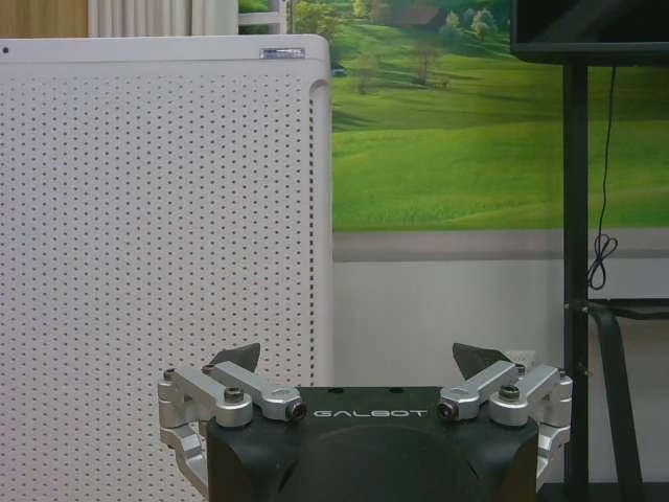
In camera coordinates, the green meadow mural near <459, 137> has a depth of 45 inches.
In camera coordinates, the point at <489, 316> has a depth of 45 inches.
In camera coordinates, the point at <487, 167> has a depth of 45 inches.
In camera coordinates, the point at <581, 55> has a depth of 36 inches.
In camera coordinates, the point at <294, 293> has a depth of 25 inches.
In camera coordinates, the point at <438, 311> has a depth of 45 inches.
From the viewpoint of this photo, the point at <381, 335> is 45 inches away.
